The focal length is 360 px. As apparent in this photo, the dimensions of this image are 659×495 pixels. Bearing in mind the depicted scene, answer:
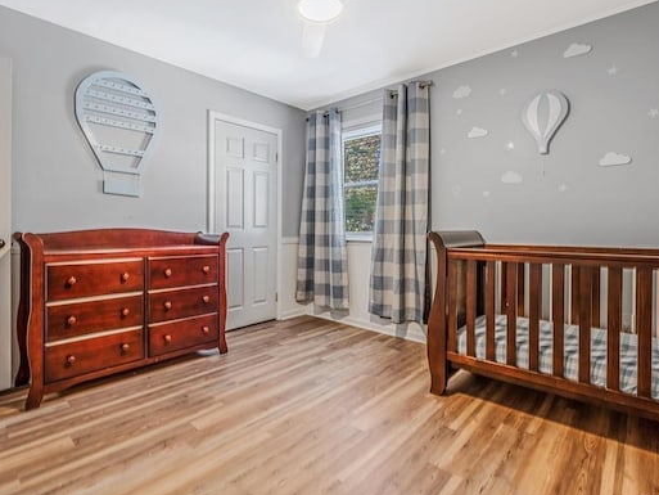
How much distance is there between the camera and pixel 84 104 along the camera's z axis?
2256mm

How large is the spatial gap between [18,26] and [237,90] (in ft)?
5.07

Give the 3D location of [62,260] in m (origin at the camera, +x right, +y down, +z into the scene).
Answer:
(-1.42, 0.07, 1.85)

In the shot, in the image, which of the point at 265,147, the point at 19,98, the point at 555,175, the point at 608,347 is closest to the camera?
the point at 608,347

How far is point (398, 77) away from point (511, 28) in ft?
2.96

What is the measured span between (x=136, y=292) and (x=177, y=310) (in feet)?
1.03

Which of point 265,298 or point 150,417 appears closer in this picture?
point 150,417

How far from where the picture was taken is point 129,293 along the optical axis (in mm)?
2124

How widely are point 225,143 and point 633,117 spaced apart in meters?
2.84

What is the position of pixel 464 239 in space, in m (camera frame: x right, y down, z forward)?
(0.84, -0.05, 2.36)

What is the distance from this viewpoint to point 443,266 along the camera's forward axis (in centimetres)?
209

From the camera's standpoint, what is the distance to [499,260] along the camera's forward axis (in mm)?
1963

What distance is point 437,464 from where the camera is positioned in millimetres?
1478

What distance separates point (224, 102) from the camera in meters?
3.08

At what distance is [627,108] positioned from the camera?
2.23 m

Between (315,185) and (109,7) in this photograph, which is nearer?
(109,7)

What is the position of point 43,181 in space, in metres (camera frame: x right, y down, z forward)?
(-1.77, -0.40, 2.12)

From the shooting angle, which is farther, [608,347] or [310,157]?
[310,157]

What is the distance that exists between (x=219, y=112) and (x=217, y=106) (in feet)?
0.18

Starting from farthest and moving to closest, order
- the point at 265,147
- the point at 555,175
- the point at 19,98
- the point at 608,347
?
the point at 265,147 > the point at 555,175 > the point at 19,98 > the point at 608,347

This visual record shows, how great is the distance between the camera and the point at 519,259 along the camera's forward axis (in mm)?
1899

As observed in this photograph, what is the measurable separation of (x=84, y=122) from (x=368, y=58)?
2040 mm

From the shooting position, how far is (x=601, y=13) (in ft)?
7.37
